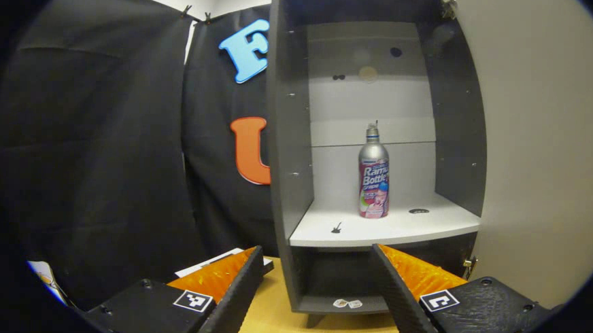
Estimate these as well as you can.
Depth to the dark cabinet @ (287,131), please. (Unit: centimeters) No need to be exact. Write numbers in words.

thirty-six centimetres

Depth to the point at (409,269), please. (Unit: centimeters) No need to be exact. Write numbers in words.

ten centimetres

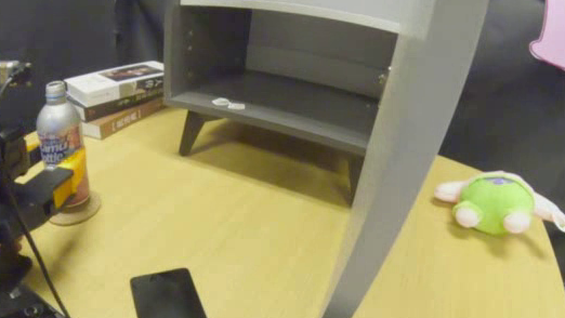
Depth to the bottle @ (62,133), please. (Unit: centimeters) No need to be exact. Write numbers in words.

thirty-seven centimetres

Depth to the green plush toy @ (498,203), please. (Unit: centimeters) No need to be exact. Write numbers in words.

forty-seven centimetres

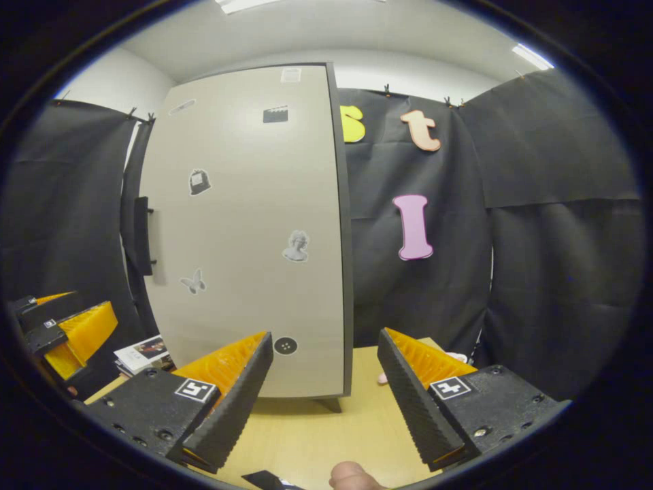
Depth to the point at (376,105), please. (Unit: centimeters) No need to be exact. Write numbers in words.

ninety-three centimetres

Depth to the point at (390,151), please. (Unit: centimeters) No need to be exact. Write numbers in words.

ninety-four centimetres

